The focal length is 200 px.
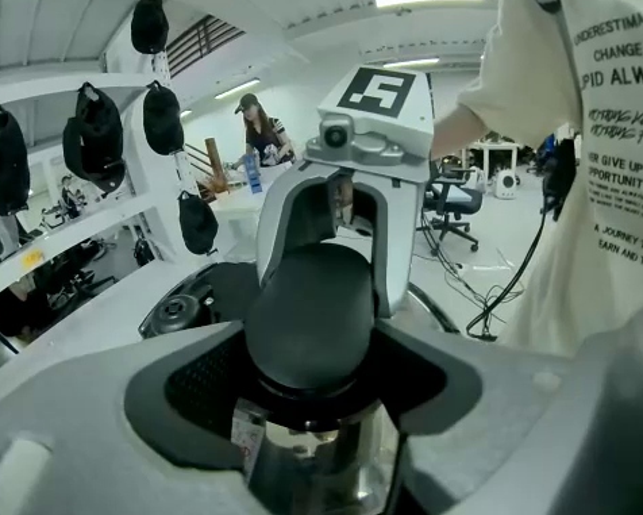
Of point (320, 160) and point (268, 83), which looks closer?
point (320, 160)

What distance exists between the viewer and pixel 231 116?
3733mm

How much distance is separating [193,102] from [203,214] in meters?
5.39

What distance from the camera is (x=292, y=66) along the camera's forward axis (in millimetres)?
3108

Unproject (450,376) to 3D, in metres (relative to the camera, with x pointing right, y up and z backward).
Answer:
(0.043, -0.042, -0.061)

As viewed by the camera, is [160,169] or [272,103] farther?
[272,103]

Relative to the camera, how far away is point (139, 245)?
3.952 ft

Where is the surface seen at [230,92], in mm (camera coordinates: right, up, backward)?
(-2002, 3567, -3322)

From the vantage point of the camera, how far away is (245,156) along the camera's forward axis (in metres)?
1.30

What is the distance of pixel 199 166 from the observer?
3.68 meters

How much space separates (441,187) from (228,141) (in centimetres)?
456.5

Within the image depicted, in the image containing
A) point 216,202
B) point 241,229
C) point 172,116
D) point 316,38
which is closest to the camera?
point 172,116

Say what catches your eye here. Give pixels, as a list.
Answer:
- chrome stem (315, 448)

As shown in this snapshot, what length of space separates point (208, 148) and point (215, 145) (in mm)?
145

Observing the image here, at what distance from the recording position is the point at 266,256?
12.2 cm

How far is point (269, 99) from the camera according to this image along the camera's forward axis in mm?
3542

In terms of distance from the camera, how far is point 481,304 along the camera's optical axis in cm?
117.9

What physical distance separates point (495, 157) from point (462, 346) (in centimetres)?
422.0
